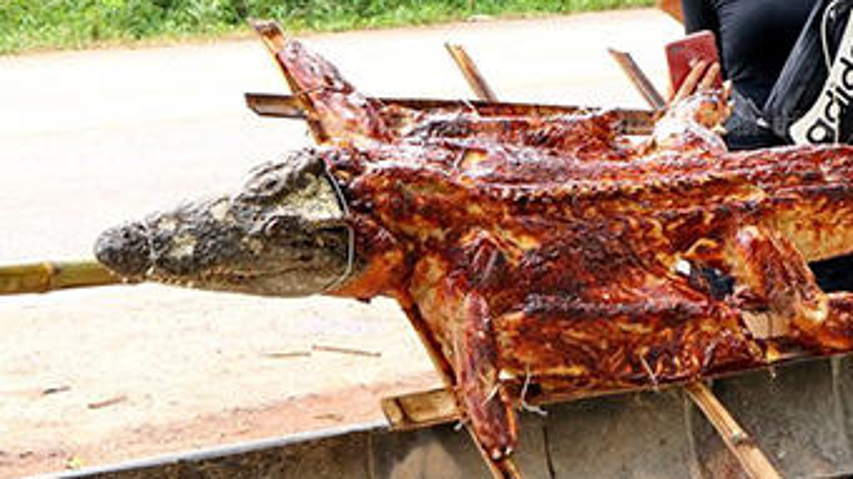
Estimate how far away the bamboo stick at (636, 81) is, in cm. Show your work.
Edge pixels: (613, 48), (662, 110)
True span ≈ 17.9 cm
Span in the image = √((662 - 613)² + (110 - 48)²) = 79 px
Focal length ≈ 1960 px
Depth = focal length × true span / span in the image = 1960 × 17.9 / 79 = 444.1 cm
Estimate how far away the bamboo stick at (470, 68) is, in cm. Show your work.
Edge pixels: (451, 42), (489, 102)
True span ≈ 16.0 cm
Span in the image = √((489 - 451)² + (102 - 42)²) = 71 px
Depth = focal length × true span / span in the image = 1960 × 16.0 / 71 = 441.7 cm
